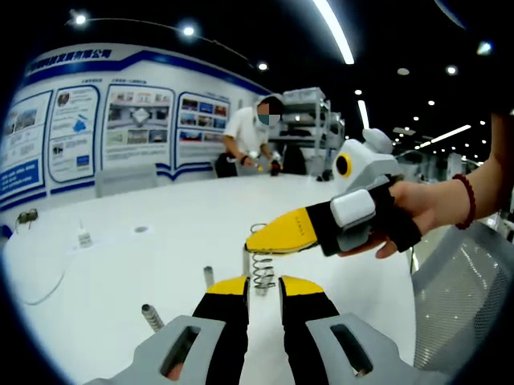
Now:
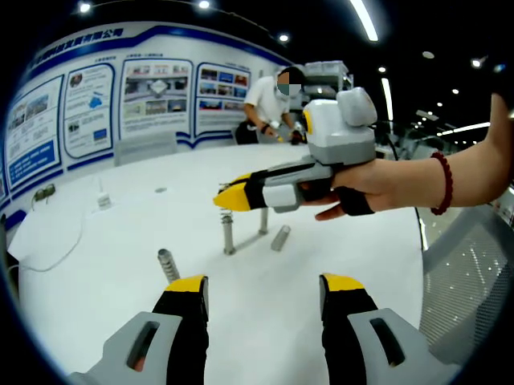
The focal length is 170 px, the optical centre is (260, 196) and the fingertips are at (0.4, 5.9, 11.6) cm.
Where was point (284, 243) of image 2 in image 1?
[269, 288]
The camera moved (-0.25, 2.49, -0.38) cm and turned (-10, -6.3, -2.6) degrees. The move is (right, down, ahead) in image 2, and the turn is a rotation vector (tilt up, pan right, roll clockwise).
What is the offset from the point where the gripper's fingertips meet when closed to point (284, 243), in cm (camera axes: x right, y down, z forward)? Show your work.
In image 1: (269, 288)
Lens distortion: too large to triangulate
Estimated depth ≈ 25.3 cm
Right of the camera ≈ 3.6 cm
Down from the camera ≈ 7.2 cm
From the fingertips = (right, down, depth) − fingertips = (3.6, 7.2, 25.3) − (0.4, 5.9, 11.6) = (3.2, 1.3, 13.7) cm
If I closed now, would that point be between the fingertips? no
